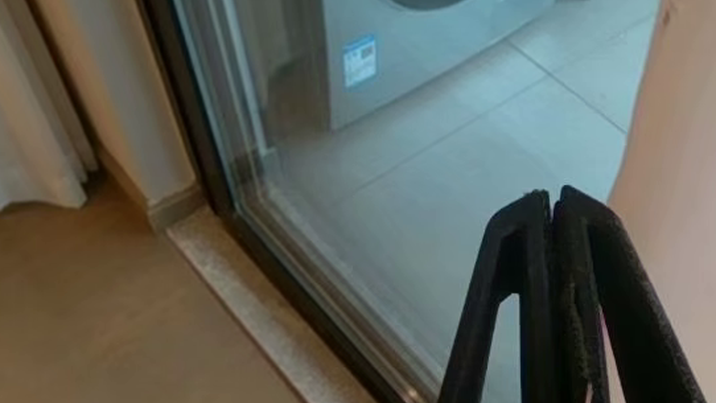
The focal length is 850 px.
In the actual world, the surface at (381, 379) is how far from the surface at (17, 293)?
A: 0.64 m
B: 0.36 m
A: 0.64 m
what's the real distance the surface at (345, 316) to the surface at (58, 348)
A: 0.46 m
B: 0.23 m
A: 0.46 m
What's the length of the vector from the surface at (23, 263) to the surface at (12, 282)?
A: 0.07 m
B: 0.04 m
B: 0.04 m
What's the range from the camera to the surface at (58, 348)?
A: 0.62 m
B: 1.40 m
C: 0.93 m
B: 1.40 m
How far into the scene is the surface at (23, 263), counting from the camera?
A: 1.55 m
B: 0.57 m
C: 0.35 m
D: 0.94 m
A: 1.55 m
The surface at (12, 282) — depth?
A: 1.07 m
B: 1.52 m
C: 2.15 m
B: 1.52 m
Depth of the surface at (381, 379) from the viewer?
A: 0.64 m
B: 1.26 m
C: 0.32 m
B: 1.26 m
